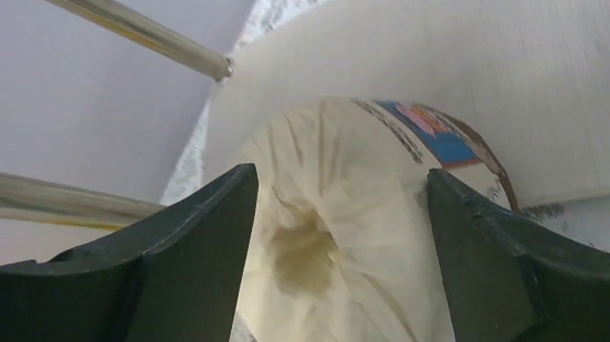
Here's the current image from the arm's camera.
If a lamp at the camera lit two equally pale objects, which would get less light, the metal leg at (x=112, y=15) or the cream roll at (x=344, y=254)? the metal leg
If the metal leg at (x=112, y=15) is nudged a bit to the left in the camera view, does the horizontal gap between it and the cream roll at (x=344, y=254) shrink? no
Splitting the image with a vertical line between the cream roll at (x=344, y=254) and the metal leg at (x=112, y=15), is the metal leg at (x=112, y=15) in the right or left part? left
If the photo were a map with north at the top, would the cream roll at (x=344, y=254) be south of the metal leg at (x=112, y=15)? yes
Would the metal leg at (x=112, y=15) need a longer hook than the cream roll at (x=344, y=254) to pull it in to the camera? yes
